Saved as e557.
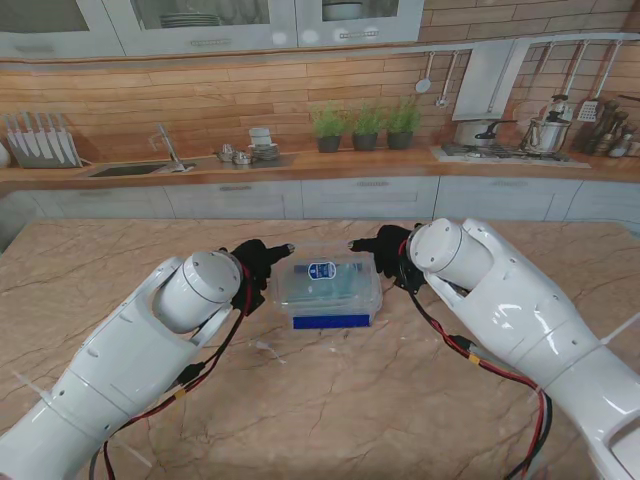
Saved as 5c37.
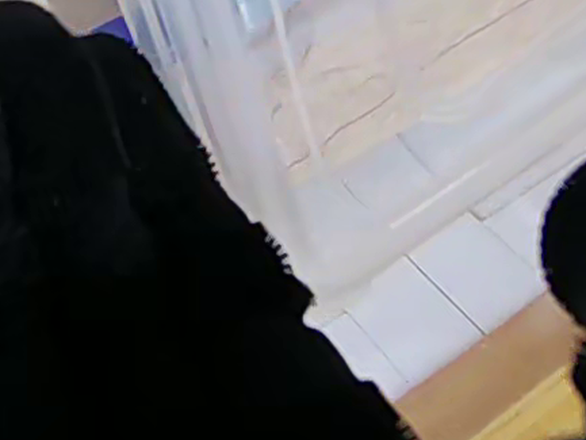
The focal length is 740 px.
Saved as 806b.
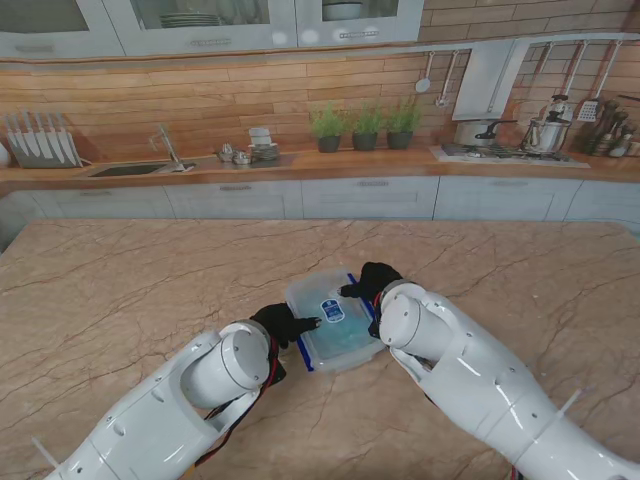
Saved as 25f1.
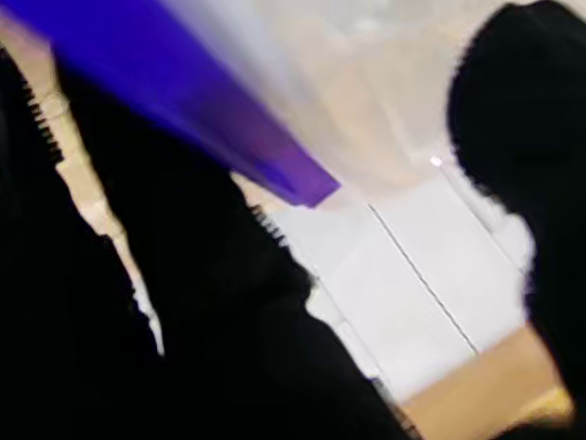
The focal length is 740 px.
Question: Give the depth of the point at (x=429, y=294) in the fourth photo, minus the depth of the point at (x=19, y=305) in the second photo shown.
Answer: 366 mm

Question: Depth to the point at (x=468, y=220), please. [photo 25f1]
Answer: around 467 mm

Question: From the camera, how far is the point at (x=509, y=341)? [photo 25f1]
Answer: around 440 mm

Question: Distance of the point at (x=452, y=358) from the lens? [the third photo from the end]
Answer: around 416 mm

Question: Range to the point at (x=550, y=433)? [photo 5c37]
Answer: around 394 mm

